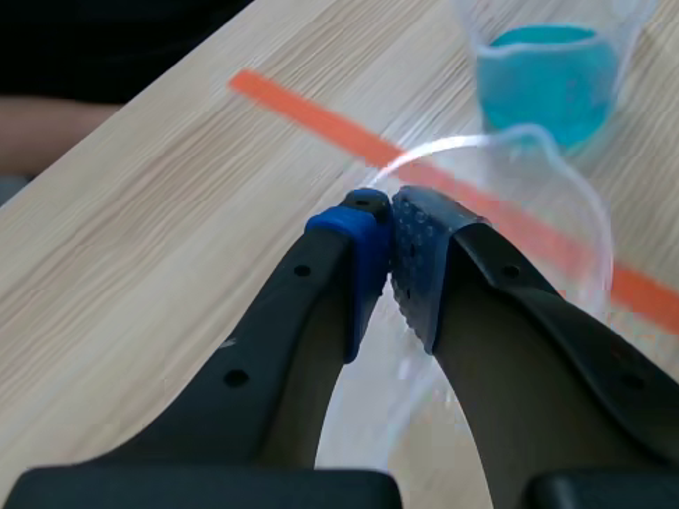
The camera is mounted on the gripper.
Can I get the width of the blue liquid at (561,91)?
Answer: Approx. 0.070 m
